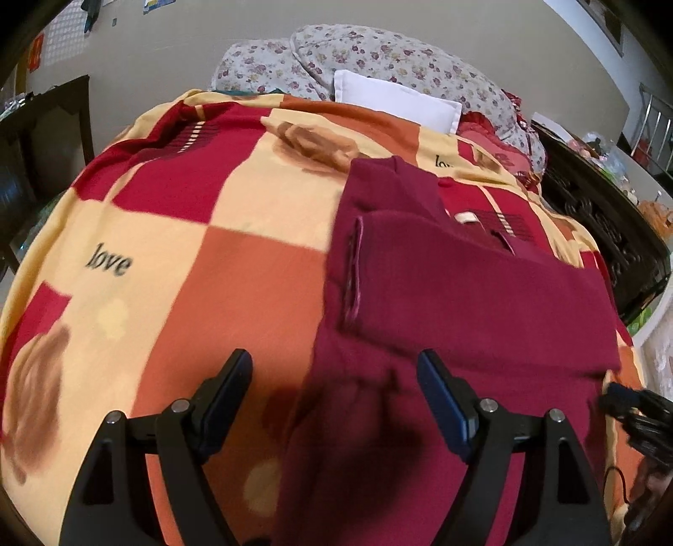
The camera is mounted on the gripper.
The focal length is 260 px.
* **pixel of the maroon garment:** 462,303
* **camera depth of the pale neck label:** 255 millimetres
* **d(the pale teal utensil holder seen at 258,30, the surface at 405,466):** no pale teal utensil holder in this image
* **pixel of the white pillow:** 396,102
